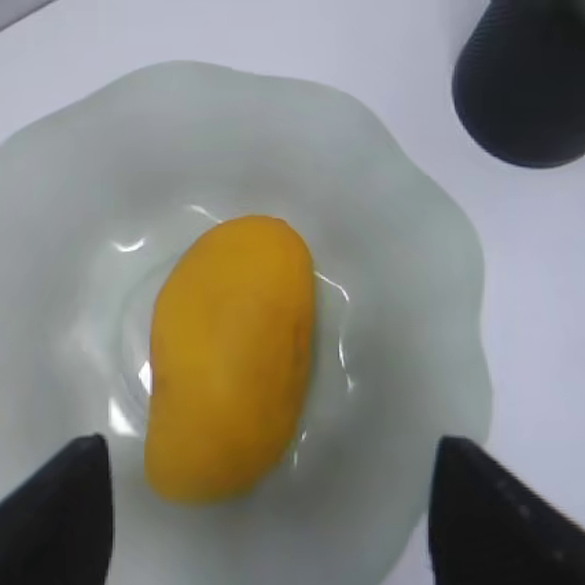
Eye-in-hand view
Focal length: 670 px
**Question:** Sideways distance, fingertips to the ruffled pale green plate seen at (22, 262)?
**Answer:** 9.6cm left

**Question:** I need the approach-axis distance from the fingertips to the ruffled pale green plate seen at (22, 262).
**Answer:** ~15.8cm

